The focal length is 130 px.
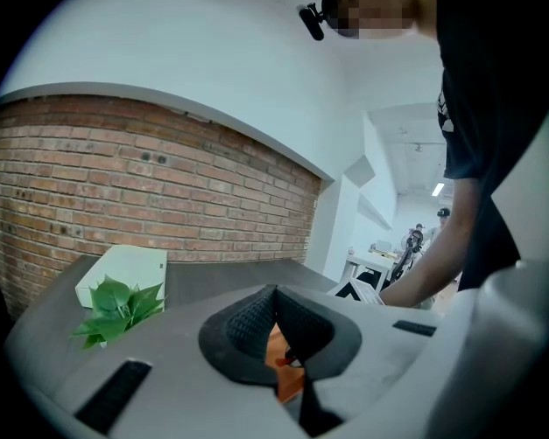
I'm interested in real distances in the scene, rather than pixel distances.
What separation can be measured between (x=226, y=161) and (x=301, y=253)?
35.11 inches

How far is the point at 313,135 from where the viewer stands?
0.77 metres

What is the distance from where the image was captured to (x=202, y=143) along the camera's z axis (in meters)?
0.53

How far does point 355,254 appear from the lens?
65.01 inches

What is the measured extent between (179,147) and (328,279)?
1055 millimetres

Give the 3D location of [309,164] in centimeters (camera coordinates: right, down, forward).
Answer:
(23.3, -36.7, 83.2)

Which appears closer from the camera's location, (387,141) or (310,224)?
(310,224)

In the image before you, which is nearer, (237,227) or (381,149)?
(237,227)

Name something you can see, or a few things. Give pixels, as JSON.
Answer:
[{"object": "orange box", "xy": [289, 380]}]

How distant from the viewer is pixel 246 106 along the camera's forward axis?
0.49 m

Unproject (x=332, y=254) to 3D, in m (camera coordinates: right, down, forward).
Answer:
(0.480, 0.288, 1.027)

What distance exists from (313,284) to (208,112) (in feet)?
3.13

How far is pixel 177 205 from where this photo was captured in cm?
51.1

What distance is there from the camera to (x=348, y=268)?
1697mm

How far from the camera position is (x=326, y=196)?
1.06 meters

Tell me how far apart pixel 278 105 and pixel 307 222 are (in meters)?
0.85

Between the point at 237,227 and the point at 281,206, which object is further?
the point at 281,206

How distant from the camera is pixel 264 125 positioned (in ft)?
1.84
